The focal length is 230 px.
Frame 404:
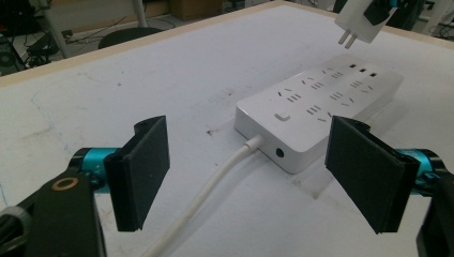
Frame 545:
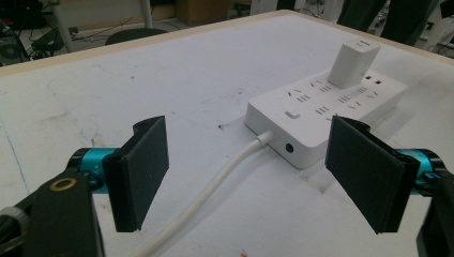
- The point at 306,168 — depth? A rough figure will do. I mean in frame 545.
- It's 22 cm away.
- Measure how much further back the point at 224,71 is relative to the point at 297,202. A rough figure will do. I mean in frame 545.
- Something like 17 cm.
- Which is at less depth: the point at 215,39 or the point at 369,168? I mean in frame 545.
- That would be the point at 369,168.
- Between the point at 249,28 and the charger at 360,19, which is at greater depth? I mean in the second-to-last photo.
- The point at 249,28 is further.
